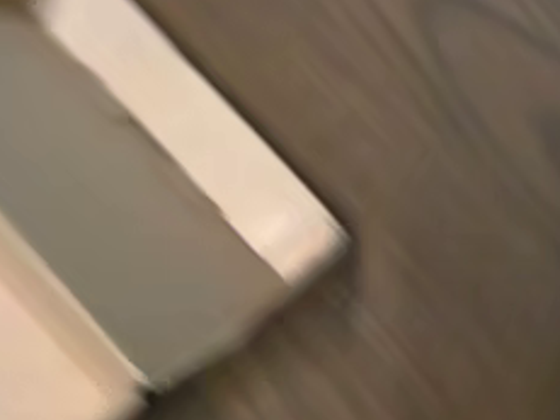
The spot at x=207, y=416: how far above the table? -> Approx. 0.0 cm.
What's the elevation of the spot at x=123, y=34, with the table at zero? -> Approx. 1.9 cm.
